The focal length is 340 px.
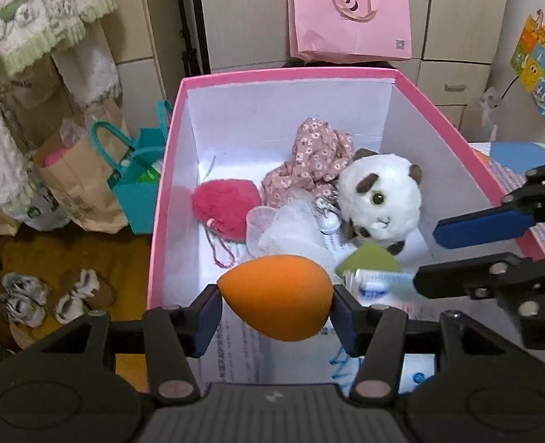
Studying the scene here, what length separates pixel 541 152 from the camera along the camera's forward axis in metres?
0.39

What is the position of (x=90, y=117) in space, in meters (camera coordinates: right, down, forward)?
(-0.528, -0.300, 0.842)

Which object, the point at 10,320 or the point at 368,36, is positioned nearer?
the point at 368,36

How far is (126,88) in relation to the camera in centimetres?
101.8

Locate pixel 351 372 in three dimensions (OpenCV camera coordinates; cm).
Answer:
(5.0, 9.7, 19.6)

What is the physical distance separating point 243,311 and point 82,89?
40.36 inches

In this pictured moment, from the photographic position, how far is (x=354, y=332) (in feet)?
0.36

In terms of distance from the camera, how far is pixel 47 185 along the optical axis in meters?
0.83

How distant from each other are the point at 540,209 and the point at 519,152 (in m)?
0.35

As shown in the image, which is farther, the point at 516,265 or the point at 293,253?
the point at 293,253

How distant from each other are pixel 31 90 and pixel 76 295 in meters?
0.72

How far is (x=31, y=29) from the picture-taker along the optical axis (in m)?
0.49

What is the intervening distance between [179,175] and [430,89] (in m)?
1.13

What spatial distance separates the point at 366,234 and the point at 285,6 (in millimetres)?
810

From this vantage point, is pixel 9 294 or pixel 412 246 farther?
pixel 9 294

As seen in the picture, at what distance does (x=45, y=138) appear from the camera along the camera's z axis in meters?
1.01

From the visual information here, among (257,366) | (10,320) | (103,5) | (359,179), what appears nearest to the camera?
(257,366)

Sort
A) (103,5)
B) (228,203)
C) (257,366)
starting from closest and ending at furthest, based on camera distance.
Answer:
1. (257,366)
2. (228,203)
3. (103,5)

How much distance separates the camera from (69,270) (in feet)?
3.34

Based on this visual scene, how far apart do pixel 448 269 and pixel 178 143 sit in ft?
0.64

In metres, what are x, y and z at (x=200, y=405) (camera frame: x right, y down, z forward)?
(-0.013, 0.033, 0.054)

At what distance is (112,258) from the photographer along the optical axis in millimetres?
1104

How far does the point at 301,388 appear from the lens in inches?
2.37
